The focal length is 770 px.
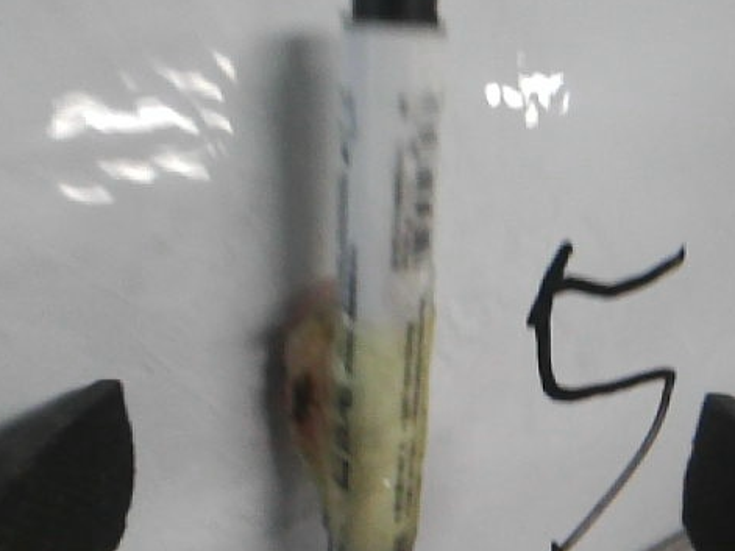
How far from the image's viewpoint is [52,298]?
12.1 cm

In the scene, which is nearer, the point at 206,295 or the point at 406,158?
the point at 406,158

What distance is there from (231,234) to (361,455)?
0.042 metres

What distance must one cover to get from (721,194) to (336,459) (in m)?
0.137

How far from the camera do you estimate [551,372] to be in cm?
19.0

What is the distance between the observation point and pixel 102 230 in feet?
0.398

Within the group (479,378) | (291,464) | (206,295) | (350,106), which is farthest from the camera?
(479,378)

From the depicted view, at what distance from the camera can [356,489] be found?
5.11 inches

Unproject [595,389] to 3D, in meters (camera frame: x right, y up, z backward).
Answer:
(0.060, -0.030, -0.201)

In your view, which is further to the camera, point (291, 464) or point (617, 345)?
point (617, 345)

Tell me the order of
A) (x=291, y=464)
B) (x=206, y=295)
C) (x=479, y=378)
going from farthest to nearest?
(x=479, y=378) → (x=291, y=464) → (x=206, y=295)

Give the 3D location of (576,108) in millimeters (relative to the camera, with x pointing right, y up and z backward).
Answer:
(46, 37, -166)

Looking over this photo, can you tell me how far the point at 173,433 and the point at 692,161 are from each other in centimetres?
14.1

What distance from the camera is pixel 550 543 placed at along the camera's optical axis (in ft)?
0.691

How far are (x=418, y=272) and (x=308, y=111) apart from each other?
36 millimetres

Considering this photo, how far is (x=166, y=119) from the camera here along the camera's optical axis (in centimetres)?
12.0

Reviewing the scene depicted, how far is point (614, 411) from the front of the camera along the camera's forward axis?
0.209 metres

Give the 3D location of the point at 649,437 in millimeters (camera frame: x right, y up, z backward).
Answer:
(82, -47, -222)

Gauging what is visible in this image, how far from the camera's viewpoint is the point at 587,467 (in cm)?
21.0

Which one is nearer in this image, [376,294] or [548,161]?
[376,294]

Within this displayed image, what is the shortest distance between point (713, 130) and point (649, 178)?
0.99 inches

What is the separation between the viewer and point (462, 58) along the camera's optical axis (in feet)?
0.477
